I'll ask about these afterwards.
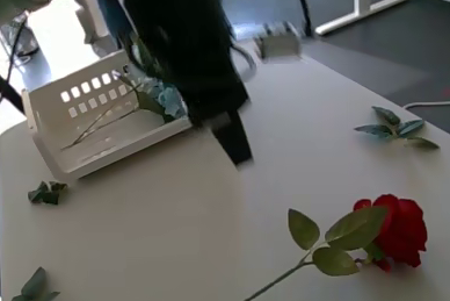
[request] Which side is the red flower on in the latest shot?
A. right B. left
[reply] A. right
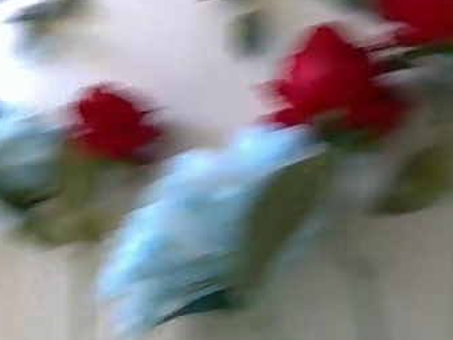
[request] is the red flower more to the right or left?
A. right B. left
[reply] B. left
